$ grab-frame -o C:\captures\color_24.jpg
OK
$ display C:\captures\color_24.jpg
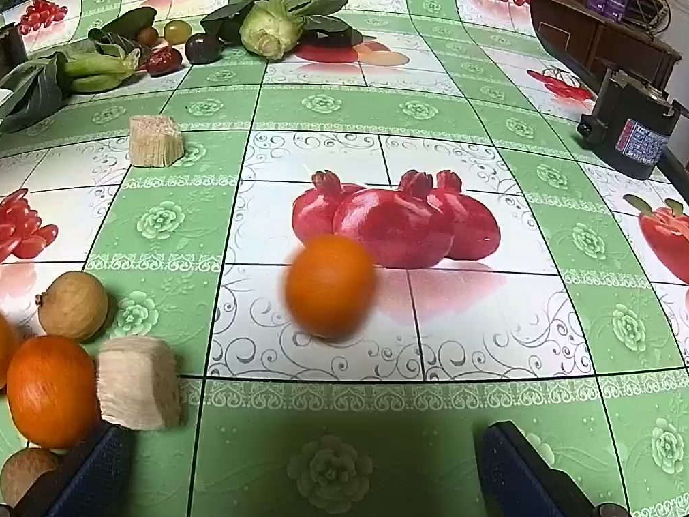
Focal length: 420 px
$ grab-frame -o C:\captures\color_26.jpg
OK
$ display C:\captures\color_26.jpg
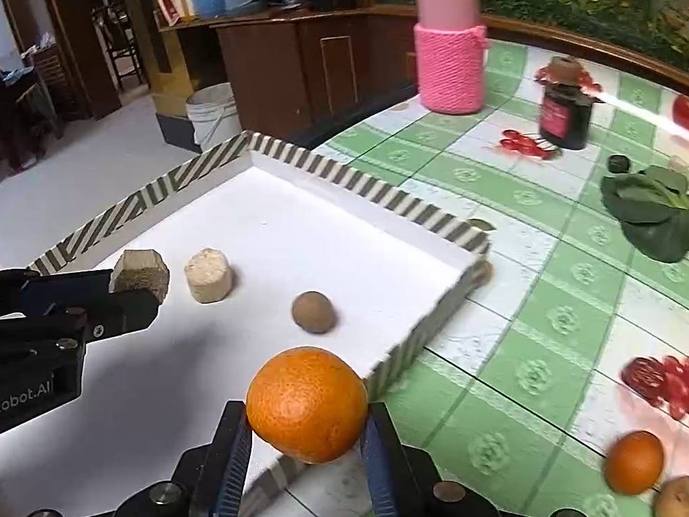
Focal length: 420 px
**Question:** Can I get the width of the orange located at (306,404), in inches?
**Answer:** 1.3

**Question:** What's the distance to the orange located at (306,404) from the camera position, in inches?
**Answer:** 4.0

